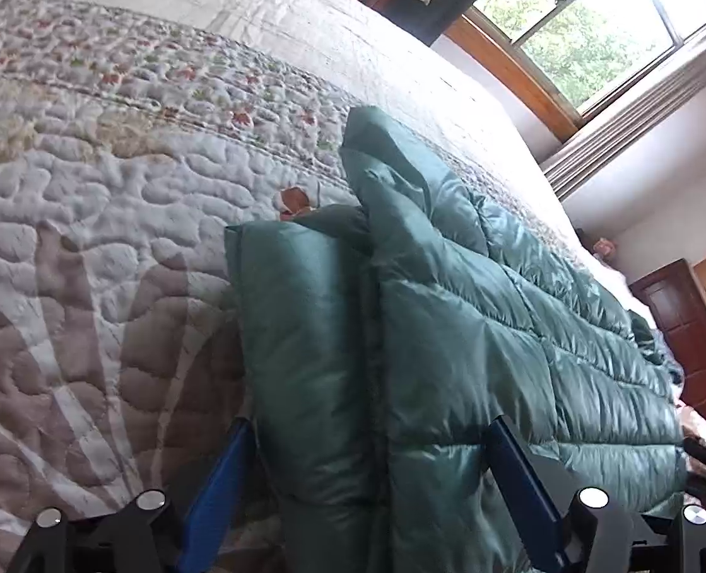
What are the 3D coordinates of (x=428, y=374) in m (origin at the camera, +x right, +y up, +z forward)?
(0.022, -0.026, 0.112)

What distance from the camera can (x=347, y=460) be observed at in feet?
0.354

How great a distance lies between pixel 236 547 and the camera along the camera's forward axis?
113 millimetres

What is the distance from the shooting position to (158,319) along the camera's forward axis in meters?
0.145

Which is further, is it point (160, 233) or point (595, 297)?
point (595, 297)

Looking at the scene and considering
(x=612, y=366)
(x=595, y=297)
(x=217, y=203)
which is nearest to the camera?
(x=217, y=203)

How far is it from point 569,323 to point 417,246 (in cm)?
13.9

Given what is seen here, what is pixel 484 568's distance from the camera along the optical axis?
93 millimetres

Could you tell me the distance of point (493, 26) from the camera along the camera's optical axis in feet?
4.929

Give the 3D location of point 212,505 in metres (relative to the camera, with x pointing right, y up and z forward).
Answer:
(-0.034, -0.052, 0.078)

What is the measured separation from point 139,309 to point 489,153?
583 millimetres

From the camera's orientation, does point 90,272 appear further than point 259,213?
No

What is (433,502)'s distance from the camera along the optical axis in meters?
0.096

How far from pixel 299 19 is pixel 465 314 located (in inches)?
20.30

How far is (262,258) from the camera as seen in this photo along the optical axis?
0.430 feet

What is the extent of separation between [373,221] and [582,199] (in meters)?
2.675

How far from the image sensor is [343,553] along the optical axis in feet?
0.319

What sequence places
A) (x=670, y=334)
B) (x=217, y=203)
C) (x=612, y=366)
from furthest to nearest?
(x=670, y=334) > (x=612, y=366) > (x=217, y=203)

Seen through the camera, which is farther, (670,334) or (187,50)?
(670,334)

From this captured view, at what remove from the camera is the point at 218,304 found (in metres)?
0.165

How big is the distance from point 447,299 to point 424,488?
6.4cm

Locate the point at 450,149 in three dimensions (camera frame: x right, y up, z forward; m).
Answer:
(0.121, 0.177, 0.461)
